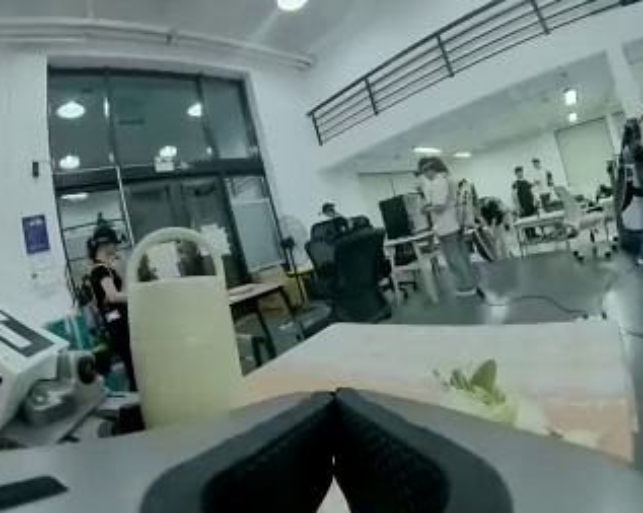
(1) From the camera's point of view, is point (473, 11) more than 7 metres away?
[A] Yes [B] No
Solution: B
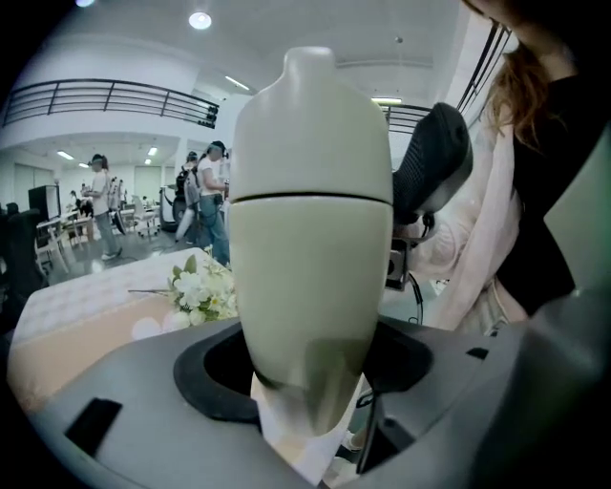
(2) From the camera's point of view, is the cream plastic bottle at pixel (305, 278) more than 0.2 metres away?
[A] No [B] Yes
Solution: A
